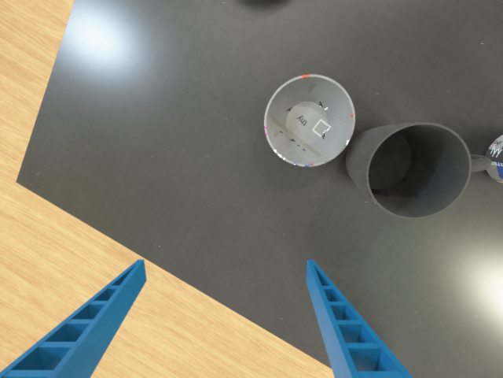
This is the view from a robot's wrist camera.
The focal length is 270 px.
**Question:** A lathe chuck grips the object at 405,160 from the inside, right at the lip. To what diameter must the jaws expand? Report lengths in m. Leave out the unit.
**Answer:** 0.07

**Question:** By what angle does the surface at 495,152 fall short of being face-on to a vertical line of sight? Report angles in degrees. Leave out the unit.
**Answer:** 90

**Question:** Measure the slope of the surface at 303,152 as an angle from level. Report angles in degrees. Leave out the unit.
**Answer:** 51

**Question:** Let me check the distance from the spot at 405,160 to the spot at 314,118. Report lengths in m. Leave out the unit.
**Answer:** 0.11

